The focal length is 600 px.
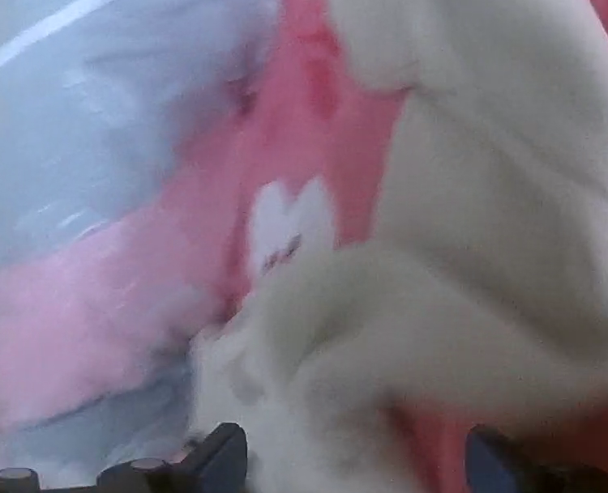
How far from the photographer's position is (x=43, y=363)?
1.659 feet

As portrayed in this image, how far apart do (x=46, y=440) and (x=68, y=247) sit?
22.5 cm

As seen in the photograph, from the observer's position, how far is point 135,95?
42.8 cm

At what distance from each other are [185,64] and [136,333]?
22.9cm

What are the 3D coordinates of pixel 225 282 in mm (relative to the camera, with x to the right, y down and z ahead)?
(-67, 31, 518)

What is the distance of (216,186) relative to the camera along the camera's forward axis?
503mm

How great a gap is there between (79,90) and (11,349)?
253mm

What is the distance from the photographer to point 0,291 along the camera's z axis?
0.50m

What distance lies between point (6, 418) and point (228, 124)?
36.1 centimetres

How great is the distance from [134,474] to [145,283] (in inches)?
16.18

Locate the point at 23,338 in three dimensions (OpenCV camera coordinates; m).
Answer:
(-0.255, 0.078, 0.501)

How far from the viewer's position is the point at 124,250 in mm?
466

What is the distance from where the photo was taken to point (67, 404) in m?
0.53

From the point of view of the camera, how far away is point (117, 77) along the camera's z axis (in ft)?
1.37

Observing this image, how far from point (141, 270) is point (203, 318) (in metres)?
0.08

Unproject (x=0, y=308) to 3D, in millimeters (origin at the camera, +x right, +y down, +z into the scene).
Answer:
(-281, 51, 506)

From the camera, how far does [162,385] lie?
586 millimetres

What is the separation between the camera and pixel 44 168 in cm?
43.0
